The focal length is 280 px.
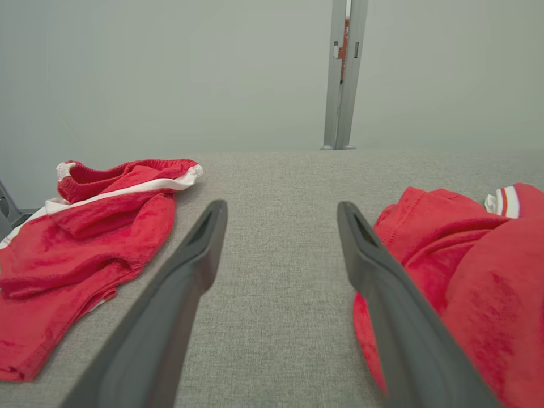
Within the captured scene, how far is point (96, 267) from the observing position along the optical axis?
0.739 ft

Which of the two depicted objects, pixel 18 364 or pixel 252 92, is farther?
pixel 252 92

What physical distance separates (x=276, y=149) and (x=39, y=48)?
0.61m

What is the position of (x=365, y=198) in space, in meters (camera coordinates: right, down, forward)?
(0.107, -0.006, 0.313)

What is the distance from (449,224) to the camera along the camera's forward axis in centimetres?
20.8

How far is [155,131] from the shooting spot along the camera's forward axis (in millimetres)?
731

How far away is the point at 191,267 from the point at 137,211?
233 mm

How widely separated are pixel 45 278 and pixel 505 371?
0.30m

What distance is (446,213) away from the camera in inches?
8.88

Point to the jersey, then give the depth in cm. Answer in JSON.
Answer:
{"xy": [523, 272], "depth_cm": 15.0}

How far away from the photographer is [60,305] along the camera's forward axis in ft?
0.66

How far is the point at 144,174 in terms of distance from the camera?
0.32 m

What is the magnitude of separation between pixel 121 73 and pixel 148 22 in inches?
5.35

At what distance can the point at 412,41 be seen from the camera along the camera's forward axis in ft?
2.05

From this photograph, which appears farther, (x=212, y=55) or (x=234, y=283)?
(x=212, y=55)

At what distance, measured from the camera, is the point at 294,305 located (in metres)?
0.21

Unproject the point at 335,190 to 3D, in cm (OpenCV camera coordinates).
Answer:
(7.7, -1.6, 33.1)

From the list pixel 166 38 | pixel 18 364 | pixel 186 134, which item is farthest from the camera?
pixel 186 134
